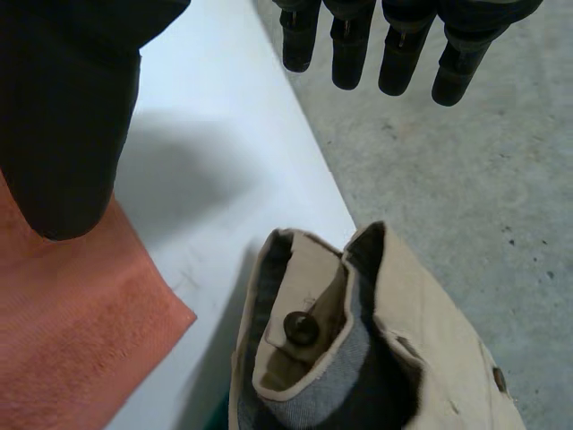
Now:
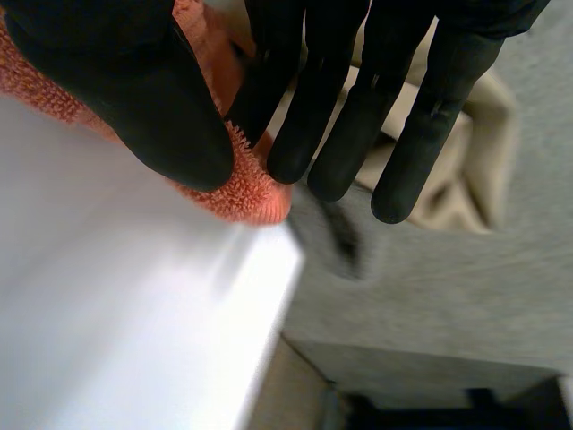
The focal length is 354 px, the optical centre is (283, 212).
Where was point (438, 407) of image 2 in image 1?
out of view
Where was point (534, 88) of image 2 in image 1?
[559, 325]
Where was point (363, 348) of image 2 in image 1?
out of view
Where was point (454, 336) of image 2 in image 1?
out of view
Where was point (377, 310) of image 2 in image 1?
out of view
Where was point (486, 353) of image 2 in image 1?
out of view
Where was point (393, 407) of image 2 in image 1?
out of view
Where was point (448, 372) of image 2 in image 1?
out of view
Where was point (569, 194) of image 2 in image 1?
out of view
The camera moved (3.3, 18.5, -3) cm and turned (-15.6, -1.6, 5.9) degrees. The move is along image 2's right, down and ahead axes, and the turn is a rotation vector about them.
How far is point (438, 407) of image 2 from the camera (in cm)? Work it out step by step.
Match in image 1: out of view, so can't triangulate
Depth by eye ≈ 127.5 cm
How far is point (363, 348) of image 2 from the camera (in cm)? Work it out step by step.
Match in image 1: out of view, so can't triangulate
Depth by eye ≈ 119.1 cm
